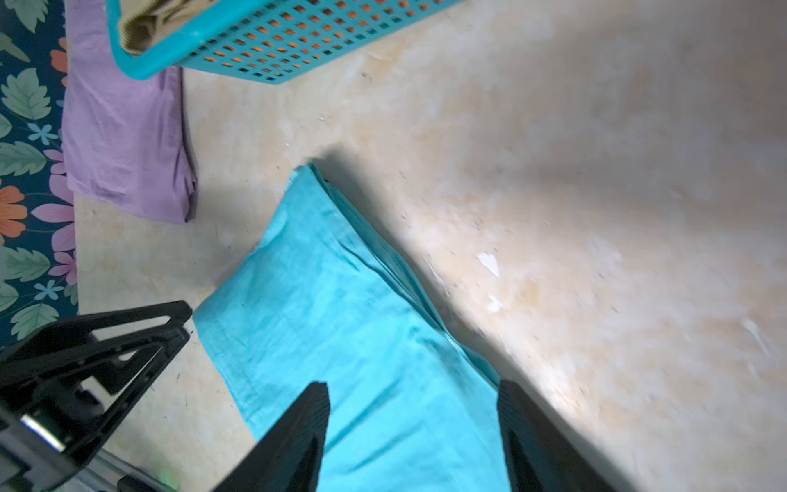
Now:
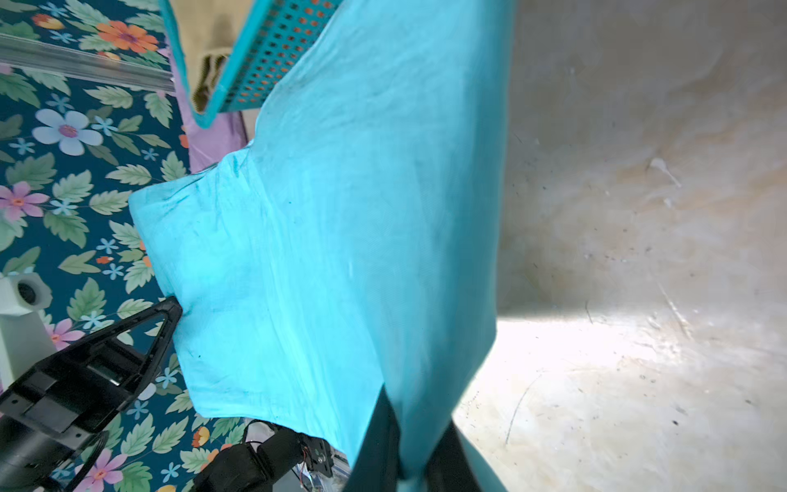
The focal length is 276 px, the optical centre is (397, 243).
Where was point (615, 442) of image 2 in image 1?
out of view
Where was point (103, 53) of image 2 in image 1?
out of view
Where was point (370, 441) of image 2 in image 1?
on the gripper
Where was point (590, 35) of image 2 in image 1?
[699, 166]
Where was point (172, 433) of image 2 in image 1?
out of view
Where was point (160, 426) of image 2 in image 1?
out of view
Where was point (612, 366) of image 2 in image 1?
out of view
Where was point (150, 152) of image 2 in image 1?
out of view
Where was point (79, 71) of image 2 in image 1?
out of view
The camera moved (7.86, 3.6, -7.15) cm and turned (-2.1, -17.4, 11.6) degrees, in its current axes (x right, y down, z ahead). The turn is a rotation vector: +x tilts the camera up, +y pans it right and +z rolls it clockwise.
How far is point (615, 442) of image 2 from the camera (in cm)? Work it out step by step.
Match in image 1: out of view, so can't triangulate
Estimated depth ≈ 19.4 cm
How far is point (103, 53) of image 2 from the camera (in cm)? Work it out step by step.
Match in image 1: out of view, so can't triangulate
Estimated depth ≈ 57.6 cm
